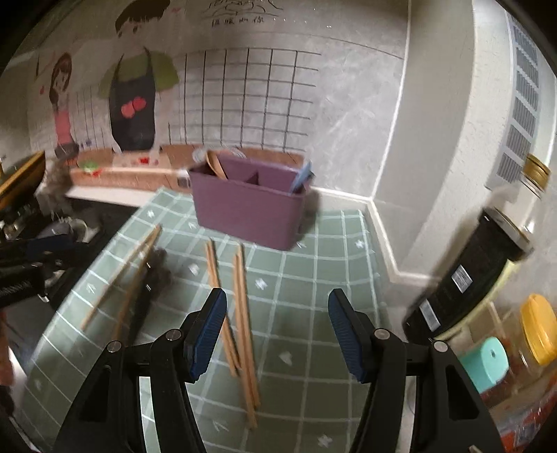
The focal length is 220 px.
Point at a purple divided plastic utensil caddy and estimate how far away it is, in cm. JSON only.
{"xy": [252, 205], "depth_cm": 29.9}
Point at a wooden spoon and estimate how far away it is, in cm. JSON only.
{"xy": [213, 162], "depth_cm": 34.4}
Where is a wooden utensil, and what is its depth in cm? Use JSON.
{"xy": [157, 228], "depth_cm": 34.5}
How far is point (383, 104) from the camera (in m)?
0.28
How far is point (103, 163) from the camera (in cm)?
42.7
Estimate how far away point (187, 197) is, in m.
0.43
